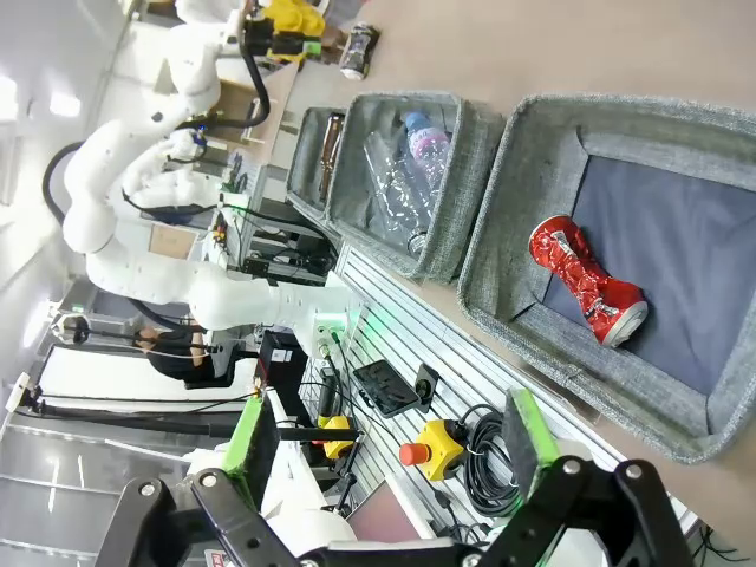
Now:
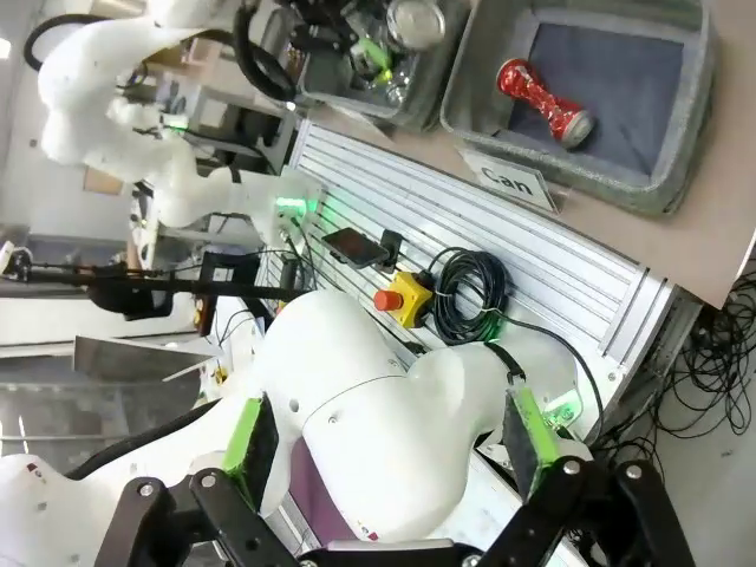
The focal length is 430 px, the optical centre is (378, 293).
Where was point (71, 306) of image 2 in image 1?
[131, 364]
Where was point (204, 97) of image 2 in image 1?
[265, 177]
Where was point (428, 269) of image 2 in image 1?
[462, 419]
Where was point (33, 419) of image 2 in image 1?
[85, 471]
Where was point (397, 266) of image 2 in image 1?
[432, 407]
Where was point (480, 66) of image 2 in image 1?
[511, 221]
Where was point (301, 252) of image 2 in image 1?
[341, 371]
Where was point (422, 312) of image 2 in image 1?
[452, 465]
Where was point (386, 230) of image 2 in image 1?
[424, 365]
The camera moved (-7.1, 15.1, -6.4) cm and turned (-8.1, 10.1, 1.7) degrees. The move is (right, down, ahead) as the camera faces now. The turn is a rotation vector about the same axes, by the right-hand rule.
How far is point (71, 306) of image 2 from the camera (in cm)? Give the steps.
Same point in image 1: (131, 364)
Lens distortion: too large to triangulate
Depth ≈ 314.7 cm
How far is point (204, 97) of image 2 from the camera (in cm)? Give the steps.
Same point in image 1: (265, 177)
Lens distortion: too large to triangulate
Depth ≈ 203.0 cm
